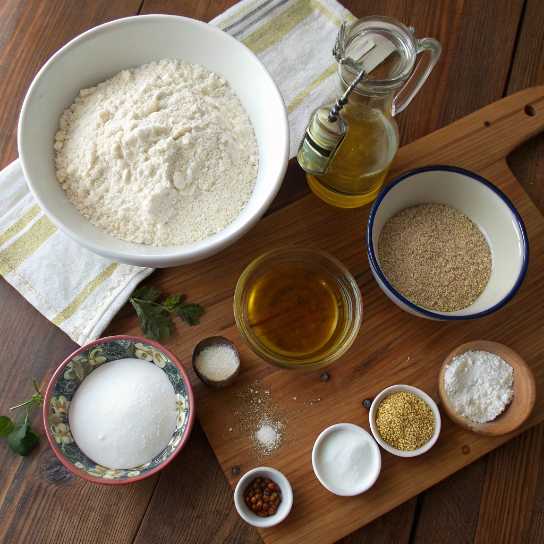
> How far away does the white bowl with blue rim located at (477,211) sit from the point where this was shot in m? Just the number.
0.660
> At what distance from the camera does the white ceramic bowl located at (133,53) appear in m? Just the number.
0.632
> The spot at (22,46) — depth in m? Just the number.
0.699
